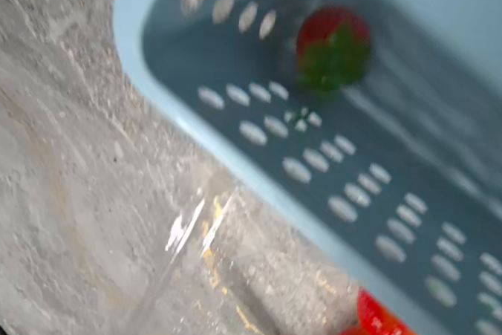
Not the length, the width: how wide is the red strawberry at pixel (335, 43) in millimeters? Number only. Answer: 25
